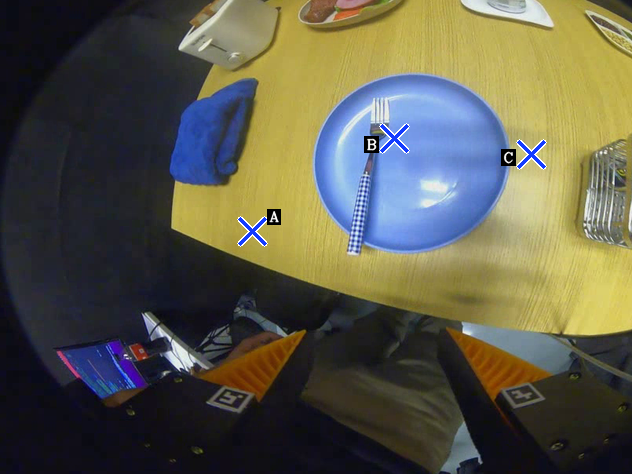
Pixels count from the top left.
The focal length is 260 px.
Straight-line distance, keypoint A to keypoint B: 251mm.
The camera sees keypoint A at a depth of 386mm.
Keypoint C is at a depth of 175mm.
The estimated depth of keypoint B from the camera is 251mm.
